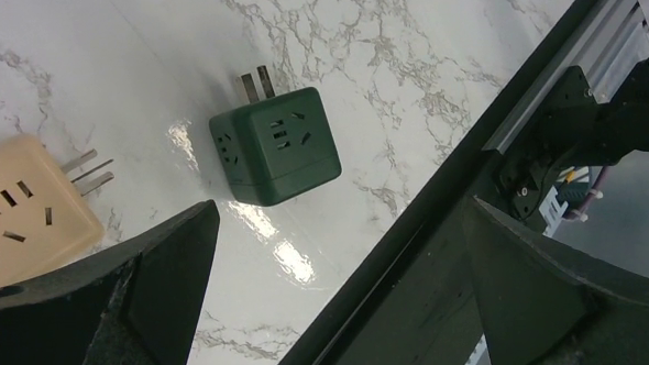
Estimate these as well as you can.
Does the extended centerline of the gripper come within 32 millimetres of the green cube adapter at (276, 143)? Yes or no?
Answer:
no
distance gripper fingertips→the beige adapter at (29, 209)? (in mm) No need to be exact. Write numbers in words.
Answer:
one hundred thirty millimetres
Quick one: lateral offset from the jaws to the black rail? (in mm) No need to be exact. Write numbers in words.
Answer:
right seventy-two millimetres
